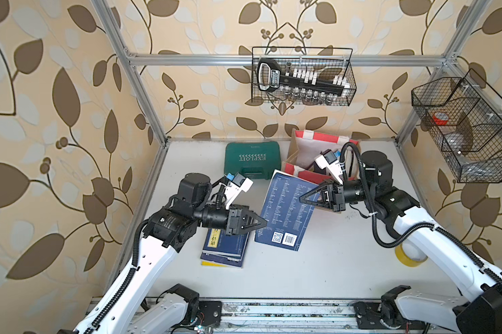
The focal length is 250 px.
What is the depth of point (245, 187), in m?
0.60
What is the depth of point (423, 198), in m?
1.06
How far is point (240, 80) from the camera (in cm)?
100.5
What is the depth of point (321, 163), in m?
0.61
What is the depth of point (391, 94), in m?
1.06
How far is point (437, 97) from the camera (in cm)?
97.9
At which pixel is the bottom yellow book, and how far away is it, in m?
(209, 263), 0.840 m
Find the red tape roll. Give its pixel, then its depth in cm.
(440, 118), 81.5 cm
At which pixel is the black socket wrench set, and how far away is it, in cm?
(274, 77), 86.7 cm
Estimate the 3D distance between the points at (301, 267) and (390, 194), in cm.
42.2
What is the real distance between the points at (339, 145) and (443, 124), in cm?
34.3
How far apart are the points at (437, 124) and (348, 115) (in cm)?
37.8
